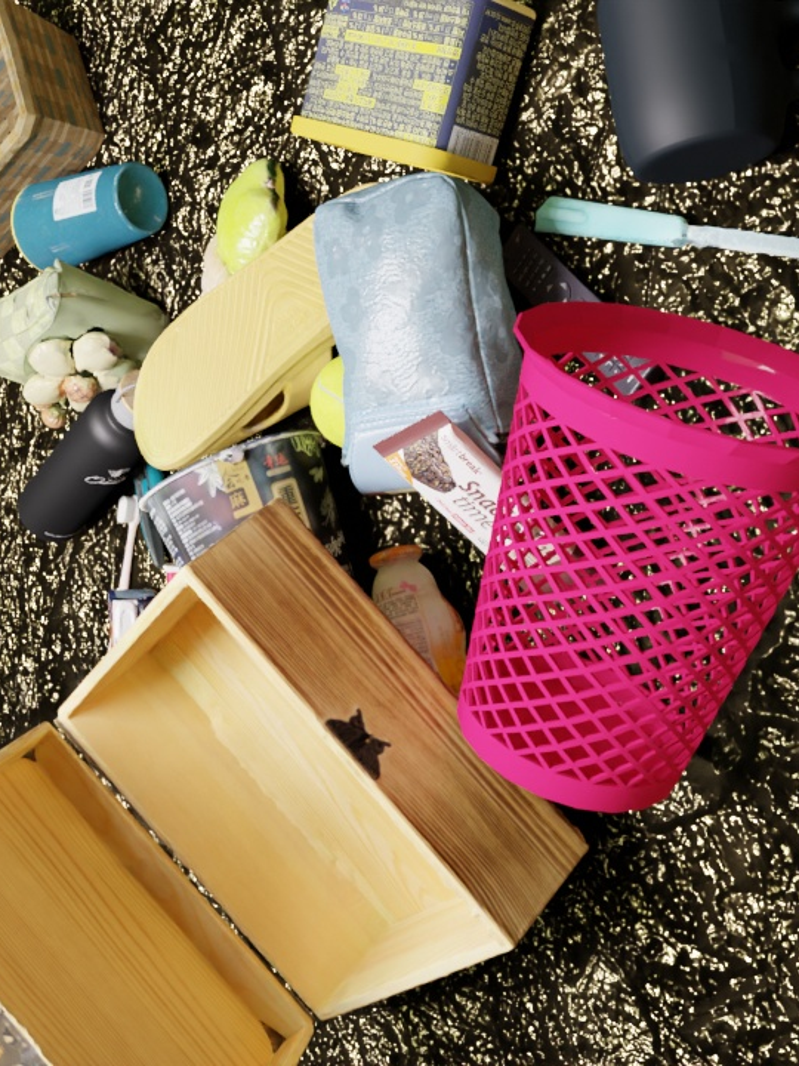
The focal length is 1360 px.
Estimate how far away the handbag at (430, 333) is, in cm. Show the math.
Edges: (365, 188), (408, 491)
True span parallel to the image plane ~ 18.7 cm
Span in the image = sqrt((408 - 365)**2 + (491 - 188)**2) = 306 px
Distance from the camera = focal length * true span / span in the image = 1360 * 18.7 / 306 = 83.1 cm
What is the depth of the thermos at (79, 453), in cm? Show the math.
Edges: (135, 372), (23, 525)
True span parallel to the image plane ~ 15.4 cm
Span in the image = sqrt((135 - 23)**2 + (525 - 372)**2) = 190 px
Distance from the camera = focal length * true span / span in the image = 1360 * 15.4 / 190 = 110.2 cm
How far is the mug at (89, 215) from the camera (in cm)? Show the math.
Edges: (12, 235), (167, 197)
True span parallel to the image plane ~ 13.2 cm
Span in the image = sqrt((167 - 12)**2 + (235 - 197)**2) = 160 px
Distance from the camera = focal length * true span / span in the image = 1360 * 13.2 / 160 = 112.2 cm
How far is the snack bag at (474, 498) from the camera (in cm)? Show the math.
Edges: (412, 424), (554, 567)
True span parallel to the image plane ~ 11.8 cm
Span in the image = sqrt((554 - 412)**2 + (567 - 424)**2) = 202 px
Distance from the camera = focal length * true span / span in the image = 1360 * 11.8 / 202 = 79.4 cm
